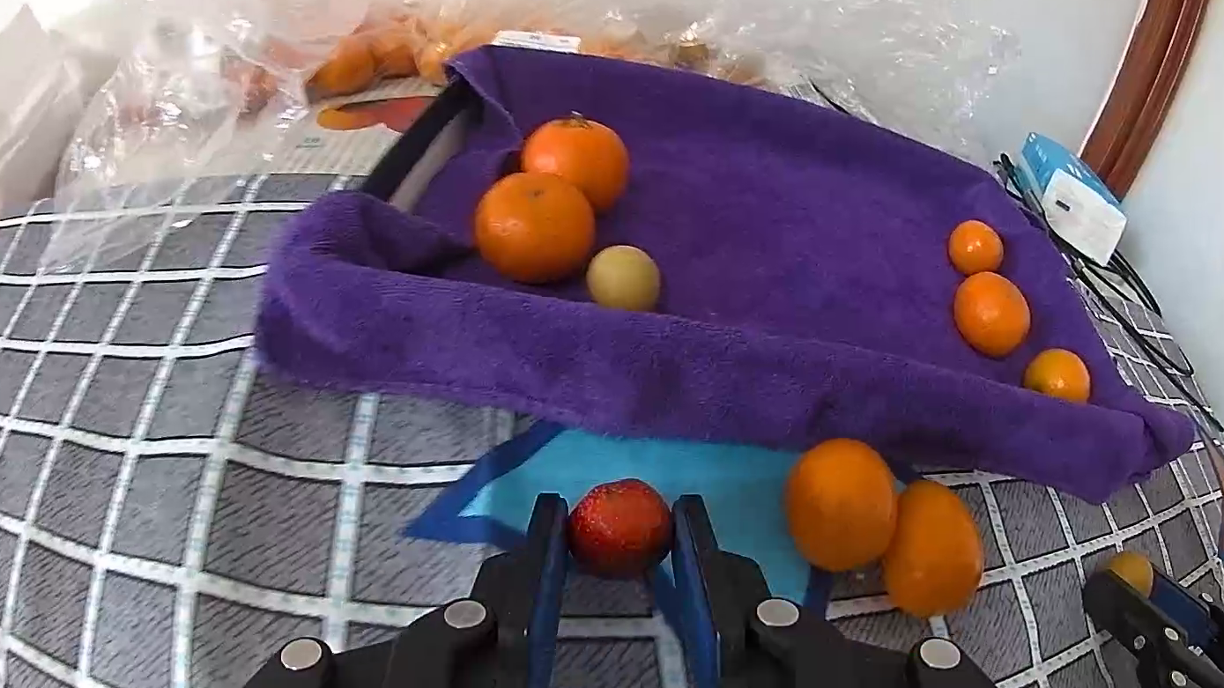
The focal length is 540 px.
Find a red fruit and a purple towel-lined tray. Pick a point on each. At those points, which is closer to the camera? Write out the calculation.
Red fruit: at (619, 526), depth ≈ 10.5 cm
Purple towel-lined tray: at (795, 228), depth ≈ 23.6 cm
Depths: 10.5 < 23.6
Closer: red fruit
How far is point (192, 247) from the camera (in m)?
0.17
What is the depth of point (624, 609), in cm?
12.4
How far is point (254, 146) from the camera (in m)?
0.20
